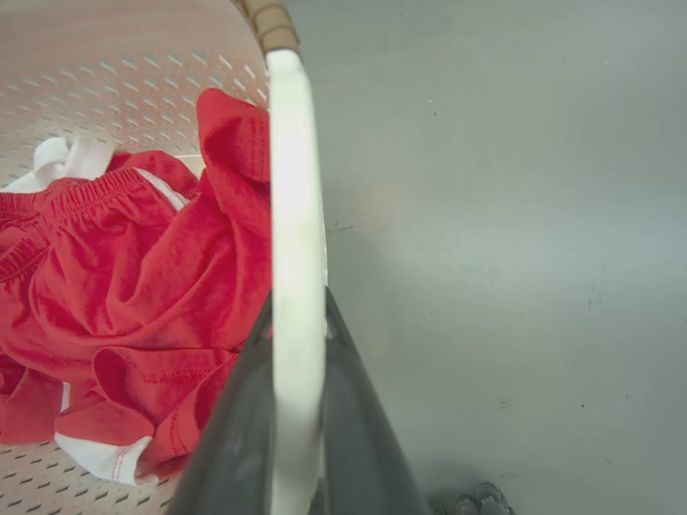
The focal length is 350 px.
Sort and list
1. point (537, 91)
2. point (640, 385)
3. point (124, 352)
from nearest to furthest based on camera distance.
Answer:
1. point (124, 352)
2. point (640, 385)
3. point (537, 91)

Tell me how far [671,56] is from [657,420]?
0.665ft

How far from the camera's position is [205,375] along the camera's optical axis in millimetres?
178

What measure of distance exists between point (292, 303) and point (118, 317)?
0.14 metres

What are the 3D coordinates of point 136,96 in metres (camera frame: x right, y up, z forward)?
(-0.108, 0.084, 0.181)

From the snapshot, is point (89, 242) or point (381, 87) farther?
point (381, 87)

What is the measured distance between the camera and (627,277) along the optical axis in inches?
8.00

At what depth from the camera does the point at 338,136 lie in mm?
242

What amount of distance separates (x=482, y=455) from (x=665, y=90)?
0.758 ft

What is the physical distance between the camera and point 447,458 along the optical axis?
0.671 ft

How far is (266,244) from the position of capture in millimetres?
190

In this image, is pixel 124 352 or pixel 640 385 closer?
pixel 124 352

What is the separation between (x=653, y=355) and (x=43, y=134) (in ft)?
1.24

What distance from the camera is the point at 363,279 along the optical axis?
0.747 feet

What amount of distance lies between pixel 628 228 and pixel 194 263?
238 millimetres

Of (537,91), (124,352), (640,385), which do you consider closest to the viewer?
(124,352)

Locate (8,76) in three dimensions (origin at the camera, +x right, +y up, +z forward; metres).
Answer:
(-0.166, 0.091, 0.163)

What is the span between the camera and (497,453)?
0.660 ft

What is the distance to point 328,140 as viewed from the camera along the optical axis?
24.2 centimetres

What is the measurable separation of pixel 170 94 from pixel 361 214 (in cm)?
12.6

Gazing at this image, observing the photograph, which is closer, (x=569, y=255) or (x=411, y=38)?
(x=569, y=255)

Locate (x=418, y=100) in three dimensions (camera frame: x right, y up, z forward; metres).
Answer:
(0.046, 0.098, 0.234)

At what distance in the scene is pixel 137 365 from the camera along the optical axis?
169 millimetres
